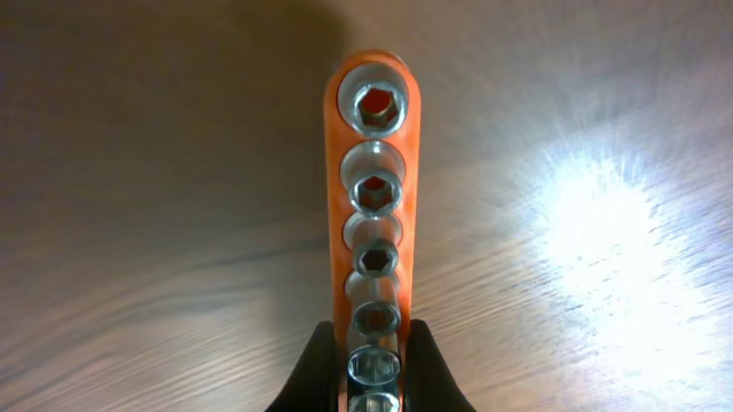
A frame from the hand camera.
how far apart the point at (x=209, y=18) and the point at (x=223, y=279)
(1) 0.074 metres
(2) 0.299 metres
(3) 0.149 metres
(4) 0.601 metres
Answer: 1
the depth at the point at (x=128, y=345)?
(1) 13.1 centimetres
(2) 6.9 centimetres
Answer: 1
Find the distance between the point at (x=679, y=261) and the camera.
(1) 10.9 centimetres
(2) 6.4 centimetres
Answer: 1
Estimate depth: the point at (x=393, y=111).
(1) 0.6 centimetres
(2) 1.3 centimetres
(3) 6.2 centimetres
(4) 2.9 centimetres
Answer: 3
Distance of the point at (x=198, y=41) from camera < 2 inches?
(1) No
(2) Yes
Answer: 1
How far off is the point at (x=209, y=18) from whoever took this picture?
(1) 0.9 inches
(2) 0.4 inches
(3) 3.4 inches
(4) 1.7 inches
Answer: 3
